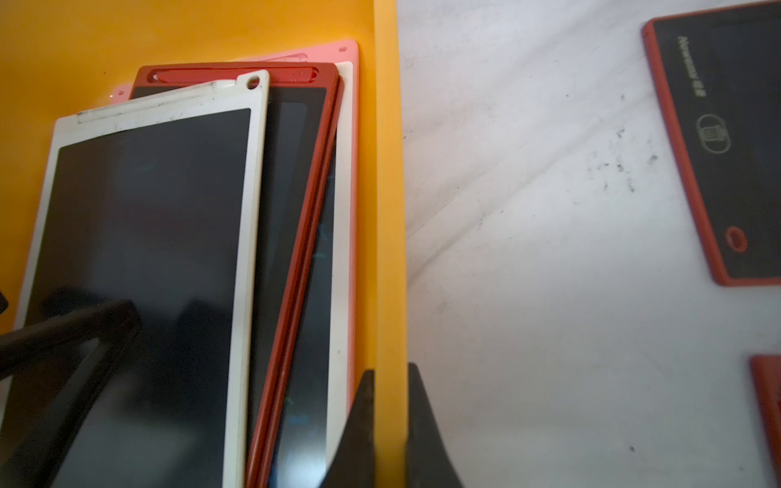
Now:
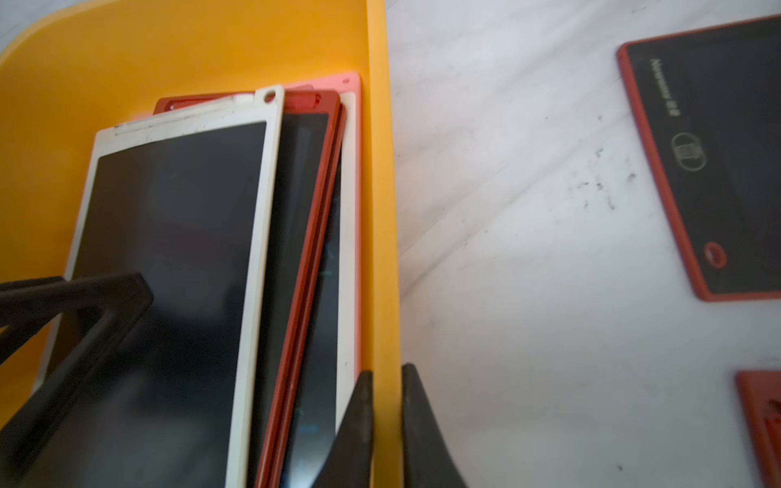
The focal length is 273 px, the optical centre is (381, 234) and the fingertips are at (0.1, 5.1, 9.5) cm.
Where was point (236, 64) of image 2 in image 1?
[224, 30]
